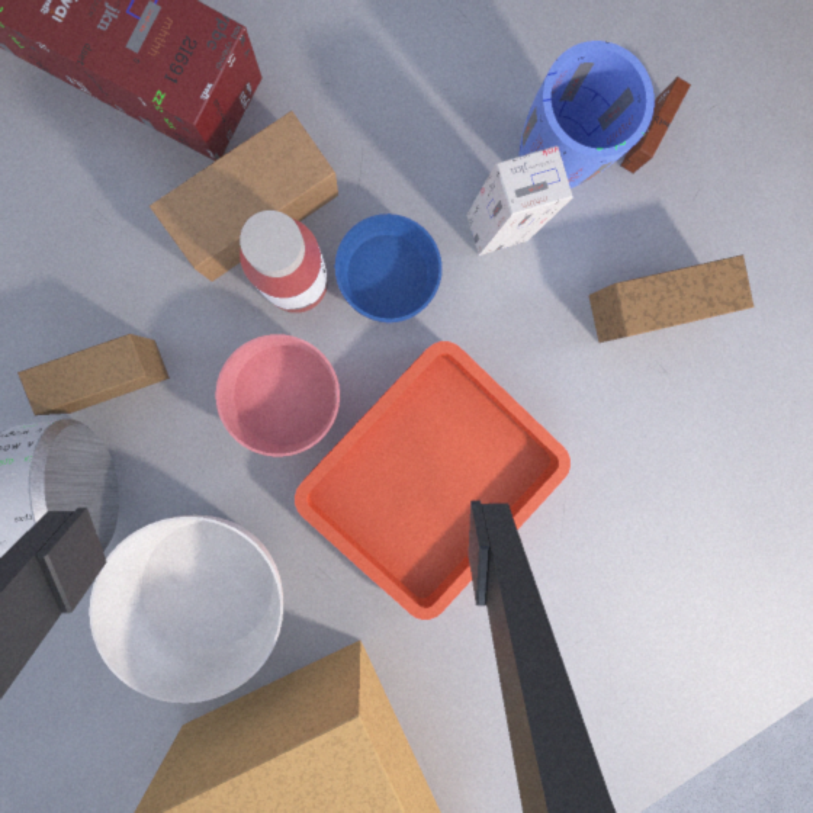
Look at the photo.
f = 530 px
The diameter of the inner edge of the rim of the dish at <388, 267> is 6 cm.
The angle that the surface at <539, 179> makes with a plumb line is 90 deg.
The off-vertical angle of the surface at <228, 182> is 90 deg.
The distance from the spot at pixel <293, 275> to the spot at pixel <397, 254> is 10 cm.
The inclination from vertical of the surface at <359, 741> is 89 deg.
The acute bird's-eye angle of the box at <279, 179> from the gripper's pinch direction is 34 deg.
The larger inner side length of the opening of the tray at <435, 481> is 13 cm.
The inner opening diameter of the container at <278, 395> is 7 cm.
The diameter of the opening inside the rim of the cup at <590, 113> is 5 cm.
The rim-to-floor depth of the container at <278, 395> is 3 cm.
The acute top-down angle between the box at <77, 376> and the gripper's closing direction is 19 deg.
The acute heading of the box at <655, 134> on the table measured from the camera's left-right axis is 62 deg.
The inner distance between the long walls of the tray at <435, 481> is 11 cm.
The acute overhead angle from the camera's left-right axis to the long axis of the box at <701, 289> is 13 deg.
